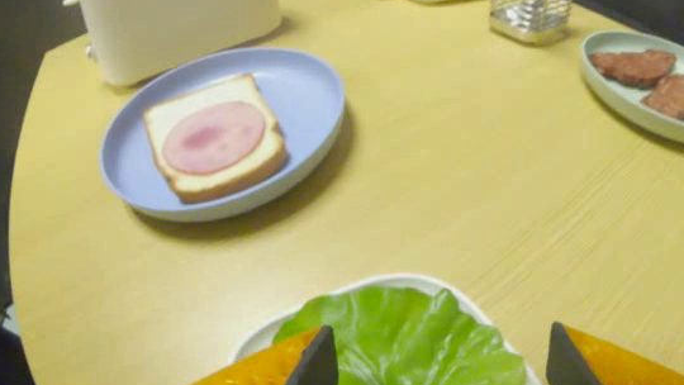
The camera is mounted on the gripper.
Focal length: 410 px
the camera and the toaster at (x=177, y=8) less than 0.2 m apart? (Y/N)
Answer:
N
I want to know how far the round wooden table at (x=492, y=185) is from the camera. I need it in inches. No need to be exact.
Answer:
11 in
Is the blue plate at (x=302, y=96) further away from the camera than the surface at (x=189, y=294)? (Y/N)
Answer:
Y
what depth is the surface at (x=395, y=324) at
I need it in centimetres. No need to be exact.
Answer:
20 cm
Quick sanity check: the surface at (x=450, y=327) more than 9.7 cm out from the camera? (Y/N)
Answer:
Y
